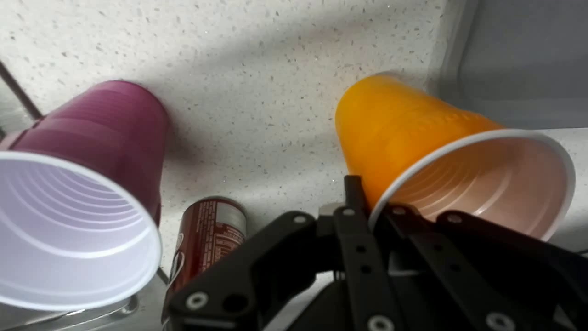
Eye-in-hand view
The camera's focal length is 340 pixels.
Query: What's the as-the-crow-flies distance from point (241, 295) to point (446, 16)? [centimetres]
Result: 22.7 cm.
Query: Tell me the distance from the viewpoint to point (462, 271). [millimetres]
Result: 87 mm.
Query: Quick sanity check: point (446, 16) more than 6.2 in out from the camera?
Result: Yes.
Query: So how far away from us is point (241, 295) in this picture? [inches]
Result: 3.4 in.
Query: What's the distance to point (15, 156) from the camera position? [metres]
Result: 0.117 m.
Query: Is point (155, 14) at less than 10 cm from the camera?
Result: No.
